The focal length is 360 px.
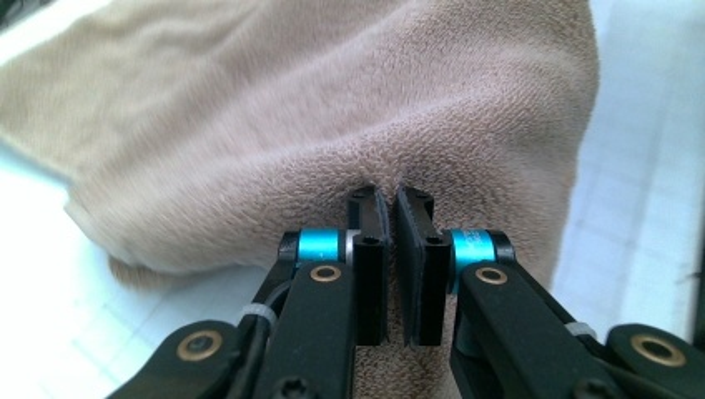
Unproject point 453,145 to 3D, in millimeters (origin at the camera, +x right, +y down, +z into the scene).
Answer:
(32, -17, 114)

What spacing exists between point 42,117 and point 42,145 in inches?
1.23

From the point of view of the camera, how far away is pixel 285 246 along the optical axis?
0.289 ft

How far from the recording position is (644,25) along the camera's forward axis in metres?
0.269

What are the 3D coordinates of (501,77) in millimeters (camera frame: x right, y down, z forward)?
(54, -44, 130)

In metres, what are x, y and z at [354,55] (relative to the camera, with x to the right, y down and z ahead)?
(0.001, -0.072, 0.181)

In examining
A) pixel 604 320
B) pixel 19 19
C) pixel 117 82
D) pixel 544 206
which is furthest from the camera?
pixel 19 19

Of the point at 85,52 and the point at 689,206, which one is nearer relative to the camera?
the point at 689,206

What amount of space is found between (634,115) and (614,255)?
10.4cm

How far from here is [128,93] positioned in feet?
0.909

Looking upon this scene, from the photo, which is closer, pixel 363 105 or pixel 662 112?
pixel 363 105

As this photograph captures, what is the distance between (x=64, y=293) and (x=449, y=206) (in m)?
0.207

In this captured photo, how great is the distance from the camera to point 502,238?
8.4cm

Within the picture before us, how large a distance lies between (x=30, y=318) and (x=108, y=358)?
54 mm

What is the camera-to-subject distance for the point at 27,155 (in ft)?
0.808

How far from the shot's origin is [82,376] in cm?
16.9

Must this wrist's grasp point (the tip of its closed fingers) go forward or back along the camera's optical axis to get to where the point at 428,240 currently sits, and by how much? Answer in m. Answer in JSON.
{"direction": "back", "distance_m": 0.031}

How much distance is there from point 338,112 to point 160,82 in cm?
18.5

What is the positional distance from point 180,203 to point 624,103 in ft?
0.884

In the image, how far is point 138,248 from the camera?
0.170 meters

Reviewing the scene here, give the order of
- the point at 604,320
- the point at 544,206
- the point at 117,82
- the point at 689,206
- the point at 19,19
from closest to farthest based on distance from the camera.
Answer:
the point at 544,206, the point at 604,320, the point at 689,206, the point at 117,82, the point at 19,19

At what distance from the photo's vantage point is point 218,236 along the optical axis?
5.71 inches

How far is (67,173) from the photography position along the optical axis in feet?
0.778

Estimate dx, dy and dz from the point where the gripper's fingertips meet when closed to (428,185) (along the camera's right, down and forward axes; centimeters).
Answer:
(1.5, -1.2, 0.6)

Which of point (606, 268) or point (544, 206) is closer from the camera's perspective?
point (544, 206)

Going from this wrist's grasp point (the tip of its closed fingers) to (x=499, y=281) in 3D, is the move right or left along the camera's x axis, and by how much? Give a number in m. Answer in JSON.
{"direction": "right", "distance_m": 0.019}

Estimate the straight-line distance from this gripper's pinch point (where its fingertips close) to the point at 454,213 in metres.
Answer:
0.026
